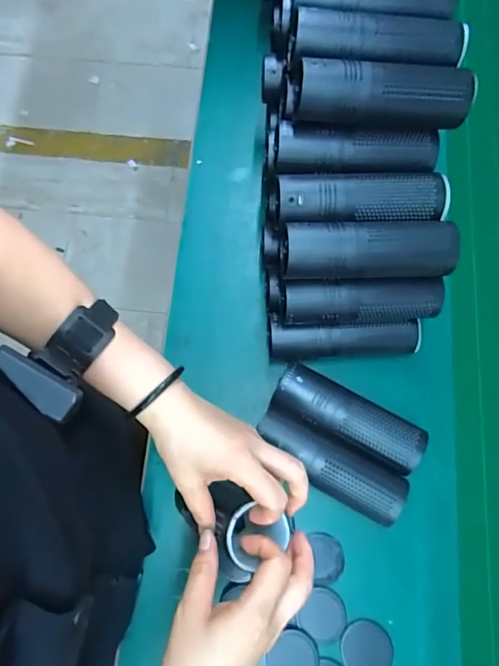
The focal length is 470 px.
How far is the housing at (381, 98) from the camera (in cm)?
45.3
